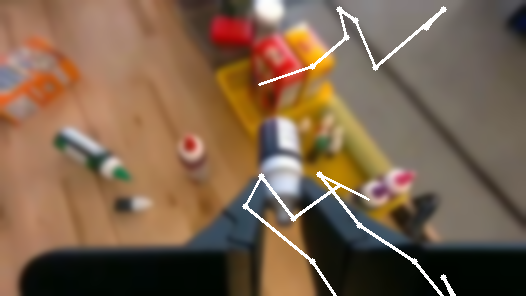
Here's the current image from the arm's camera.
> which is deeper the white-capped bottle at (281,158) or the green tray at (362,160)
The green tray.
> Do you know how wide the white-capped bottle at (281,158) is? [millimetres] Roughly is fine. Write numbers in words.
Sixteen millimetres.
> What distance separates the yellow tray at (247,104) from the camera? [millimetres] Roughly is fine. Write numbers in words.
Four hundred fifty-six millimetres.
